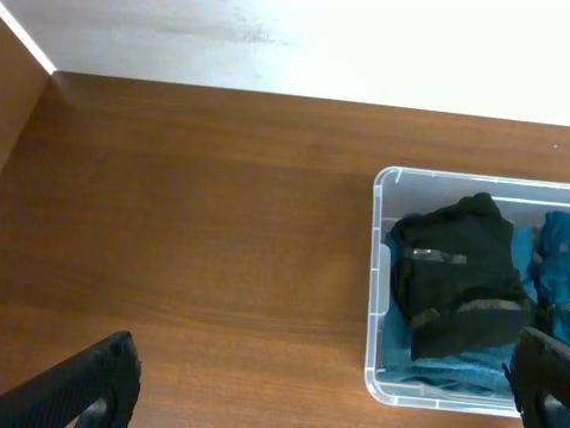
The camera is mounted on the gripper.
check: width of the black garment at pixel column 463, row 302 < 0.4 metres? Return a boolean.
True
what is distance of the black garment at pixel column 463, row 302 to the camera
0.438 metres
